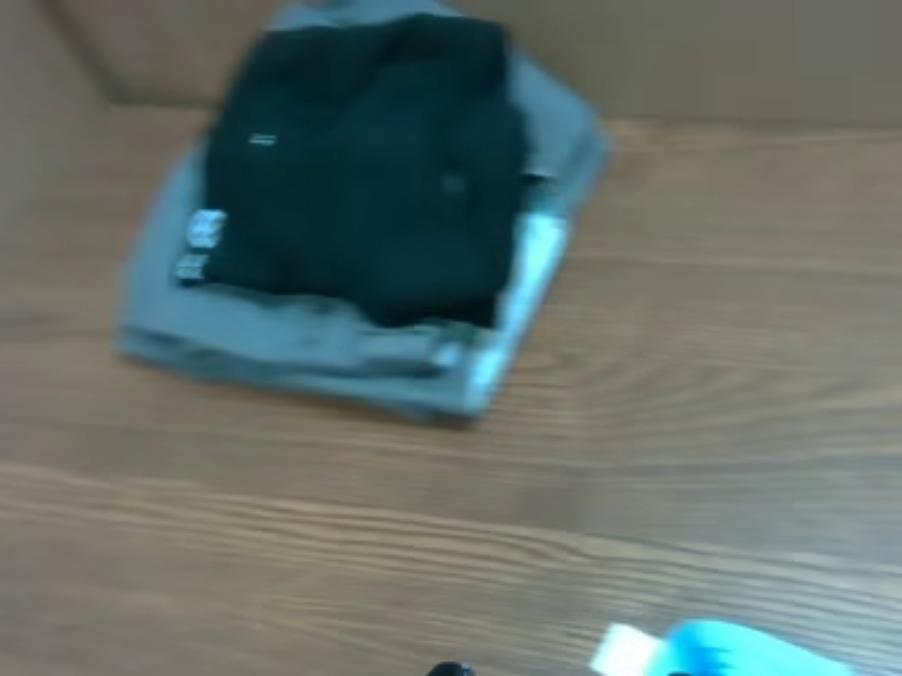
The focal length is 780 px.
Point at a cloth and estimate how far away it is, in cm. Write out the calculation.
Pixel: (367, 129)
Edge pixels: (210, 133), (524, 190)
Span in the image = √((524 - 210)² + (190 - 133)²) = 319 px
Real span ≈ 19.9 cm
Depth = focal length · real span / span in the image = 780 · 19.9 / 319 = 48.7 cm
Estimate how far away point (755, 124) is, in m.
0.608
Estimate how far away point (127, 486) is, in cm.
45.9
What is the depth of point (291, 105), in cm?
47.5
